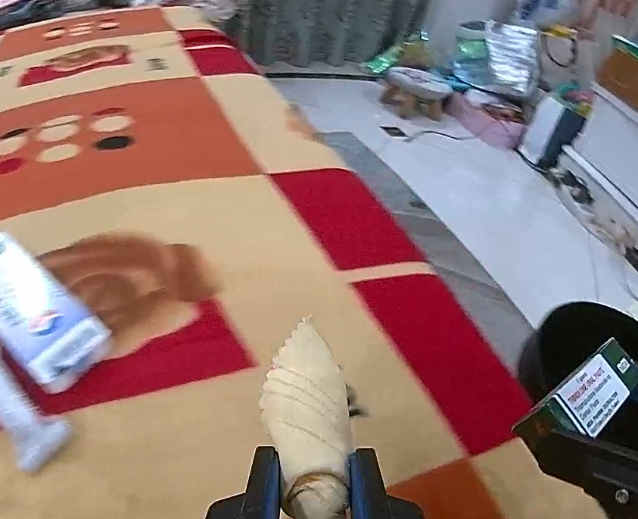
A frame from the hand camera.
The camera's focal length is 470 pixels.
[INFO] depth to the small stool @ (418, 85) (metres): 1.778
[INFO] estimated depth of the white carton @ (29, 308) (metres): 0.219
[INFO] the white tube @ (14, 407) or the tan crinkled wrapper @ (309, 399) farther away: white tube
[INFO] deeper of the surface at (367, 60) and the surface at (508, 236): surface at (367, 60)
[INFO] range the white tube @ (14, 407) to the small stool @ (418, 85) (metres): 1.862
[INFO] depth at the surface at (541, 145) (metres): 1.748
